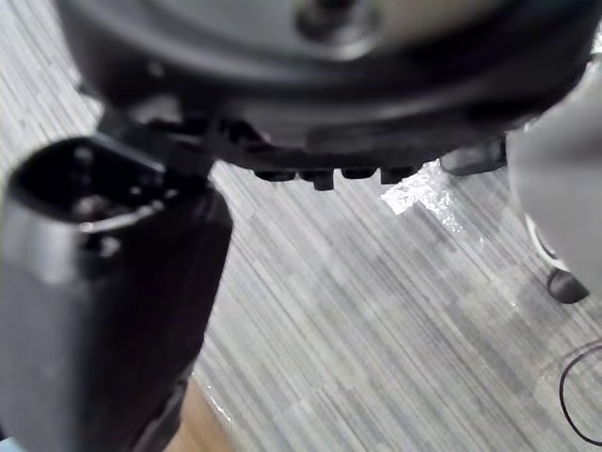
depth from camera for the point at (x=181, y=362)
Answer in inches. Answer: 2.6 inches
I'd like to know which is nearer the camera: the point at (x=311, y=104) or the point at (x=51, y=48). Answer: the point at (x=311, y=104)
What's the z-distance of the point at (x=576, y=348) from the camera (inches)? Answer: 22.6 inches
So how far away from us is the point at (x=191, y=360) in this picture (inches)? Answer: 2.8 inches
